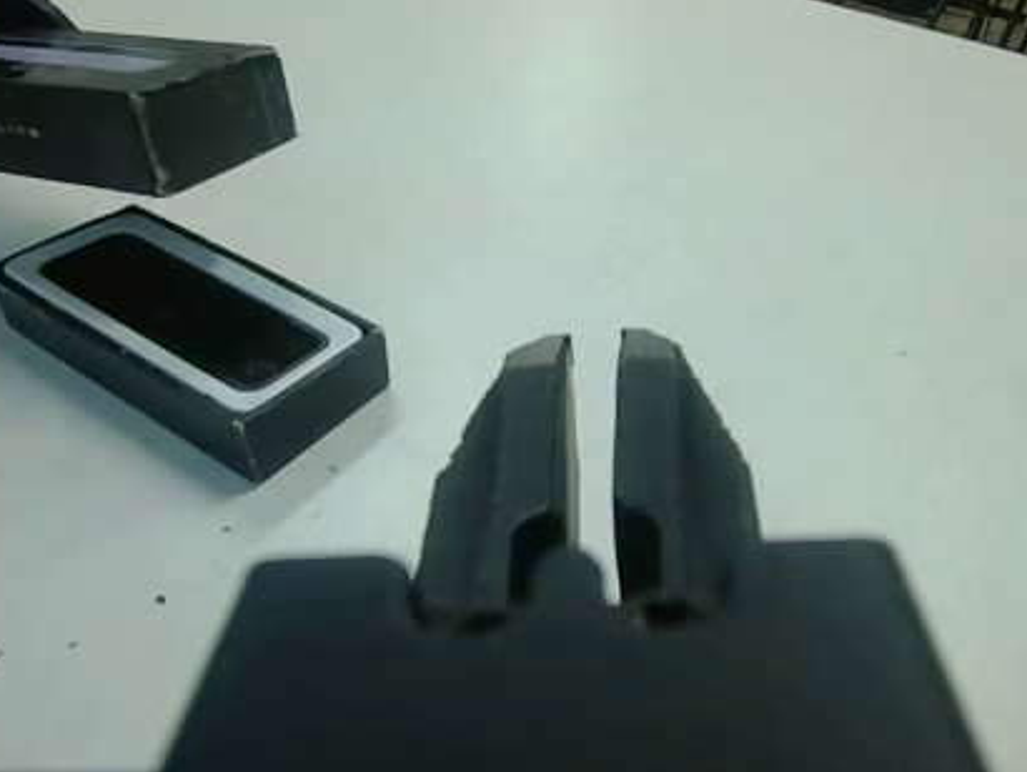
To pick up the box at pixel 229,352, how wide is it across? Report lengths in millimetres. Format: JSON -> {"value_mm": 51}
Report the depth value at the box at pixel 229,352. Report lengths in millimetres. Format: JSON -> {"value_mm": 190}
